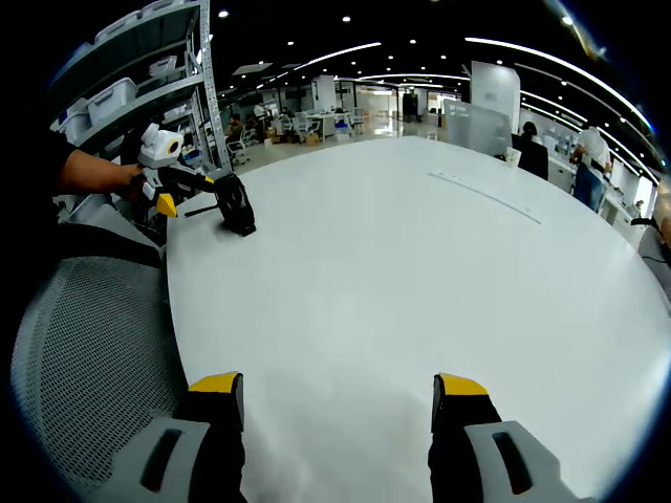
1. What's the 3D distance the surface at column 251, row 211 to the surface at column 413, row 170 in inches?
about 14.4 inches
2. how about the surface at column 413, row 170, is it farther than 7.5 inches from the camera
Yes or no?
yes
3. I'm trying to figure out if the surface at column 251, row 211 or the surface at column 476, row 348 is closer to the camera. Which?
the surface at column 476, row 348
4. Does the surface at column 269, row 135 lie beyond 100 inches of the camera? Yes or no?
yes
5. Distance of the surface at column 437, row 289 relative to the surface at column 476, row 348 in inches?
about 2.8 inches
6. If you stretched a string from the surface at column 189, row 365 straight to the surface at column 368, row 395, how long would it be in inches?
about 6.4 inches
7. Less than 3.4 inches between the lens and the surface at column 189, row 365? Yes or no?
no
8. Please compare the surface at column 368, row 395 and the surface at column 437, row 289 and say which is nearer to the camera.
the surface at column 368, row 395
